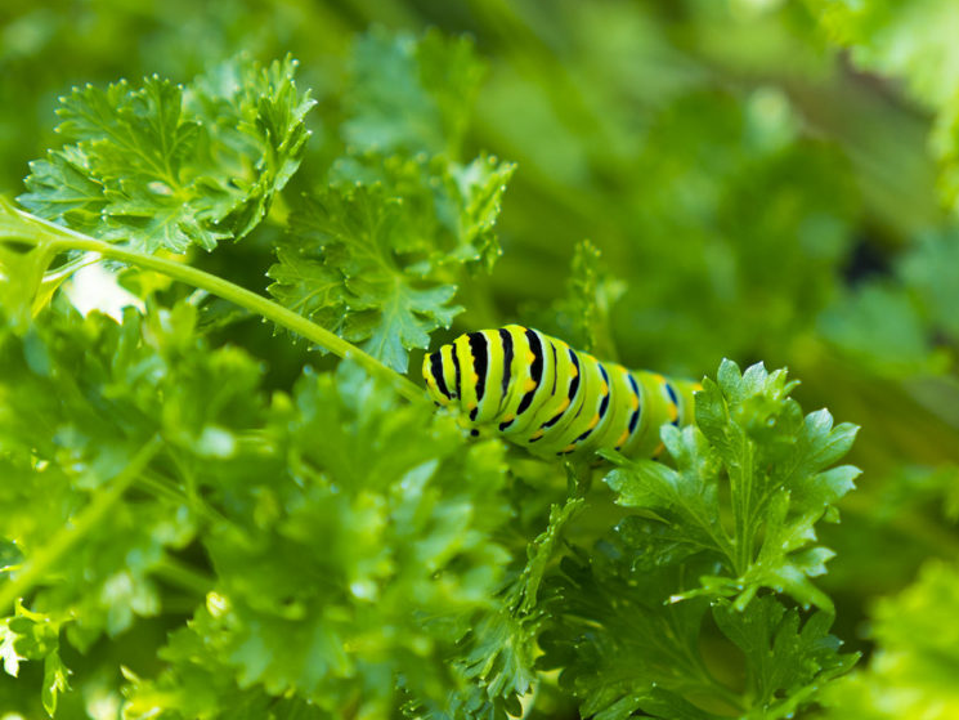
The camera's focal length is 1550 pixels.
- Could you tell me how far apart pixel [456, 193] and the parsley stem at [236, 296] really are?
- 28mm.
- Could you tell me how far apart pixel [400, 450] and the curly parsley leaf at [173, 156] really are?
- 39mm.
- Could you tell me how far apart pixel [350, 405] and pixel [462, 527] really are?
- 14mm.
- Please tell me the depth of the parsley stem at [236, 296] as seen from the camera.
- 128mm.
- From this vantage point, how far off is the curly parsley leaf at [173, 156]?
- 139mm.
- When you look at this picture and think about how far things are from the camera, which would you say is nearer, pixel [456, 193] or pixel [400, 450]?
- Pixel [400, 450].
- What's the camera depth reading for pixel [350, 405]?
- 122mm.
